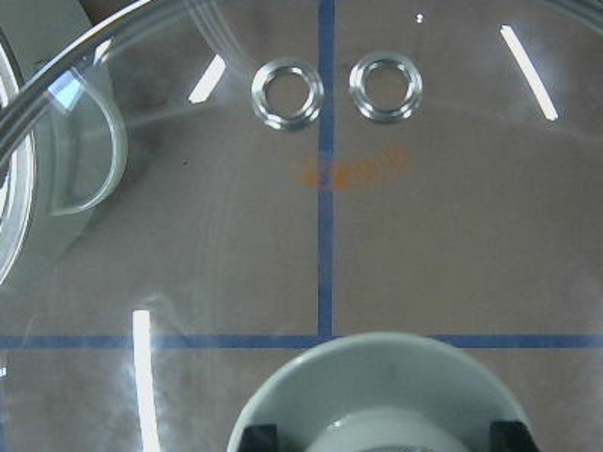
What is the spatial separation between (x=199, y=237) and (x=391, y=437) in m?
0.30

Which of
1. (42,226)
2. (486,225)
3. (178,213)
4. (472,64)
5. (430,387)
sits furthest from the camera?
(486,225)

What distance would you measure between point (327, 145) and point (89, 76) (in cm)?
23.4

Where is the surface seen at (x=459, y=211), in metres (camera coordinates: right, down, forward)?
(0.105, -0.010, 0.459)

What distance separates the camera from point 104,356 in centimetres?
43.1

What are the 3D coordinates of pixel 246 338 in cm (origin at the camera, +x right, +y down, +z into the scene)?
(-3.4, 7.0, 44.0)

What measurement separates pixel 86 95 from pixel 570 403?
0.40 meters

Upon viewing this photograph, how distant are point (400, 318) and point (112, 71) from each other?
1.035 feet

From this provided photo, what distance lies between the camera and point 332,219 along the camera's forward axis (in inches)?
18.11

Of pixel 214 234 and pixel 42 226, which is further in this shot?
pixel 214 234

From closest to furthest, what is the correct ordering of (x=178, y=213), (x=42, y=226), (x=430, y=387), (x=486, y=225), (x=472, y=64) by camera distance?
(x=430, y=387) < (x=42, y=226) < (x=472, y=64) < (x=178, y=213) < (x=486, y=225)

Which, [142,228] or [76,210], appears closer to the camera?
[76,210]

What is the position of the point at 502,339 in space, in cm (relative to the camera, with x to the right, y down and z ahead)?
(14.0, 7.9, 48.2)

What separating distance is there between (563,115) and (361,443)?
1.045ft

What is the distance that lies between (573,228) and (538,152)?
0.06 metres

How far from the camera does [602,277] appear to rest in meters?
0.47

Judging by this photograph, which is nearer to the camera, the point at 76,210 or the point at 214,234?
the point at 76,210

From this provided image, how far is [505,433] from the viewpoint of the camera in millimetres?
138

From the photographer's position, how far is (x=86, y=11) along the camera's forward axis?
431 mm

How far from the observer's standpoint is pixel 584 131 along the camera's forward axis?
411 mm

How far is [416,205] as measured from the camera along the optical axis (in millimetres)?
458

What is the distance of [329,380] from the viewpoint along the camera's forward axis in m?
0.15

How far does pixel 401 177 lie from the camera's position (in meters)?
0.45
